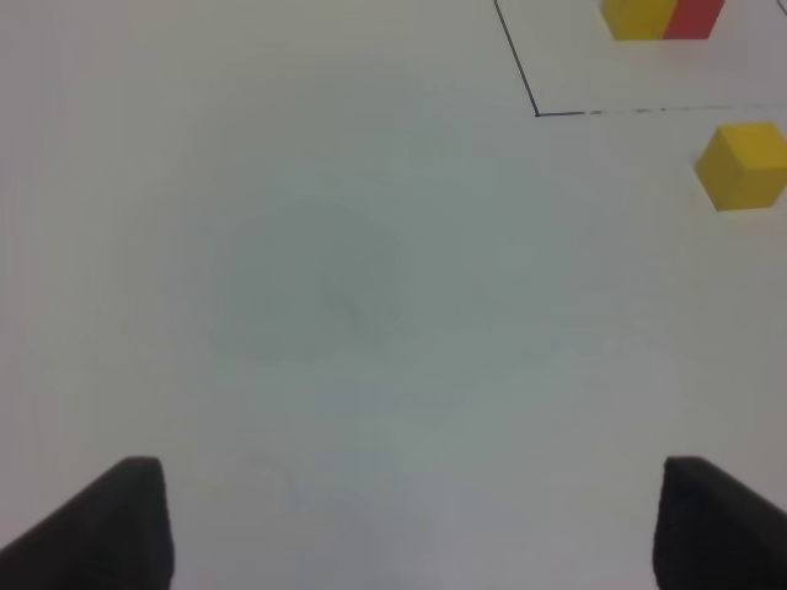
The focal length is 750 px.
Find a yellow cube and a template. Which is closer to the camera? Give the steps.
Yellow cube: at (740, 165), depth ≈ 46.4 cm
Template: at (590, 80), depth ≈ 55.9 cm
Depths: 46.4 < 55.9
Closer: yellow cube
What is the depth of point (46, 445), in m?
0.384
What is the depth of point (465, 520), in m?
0.368
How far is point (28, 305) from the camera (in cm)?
43.3
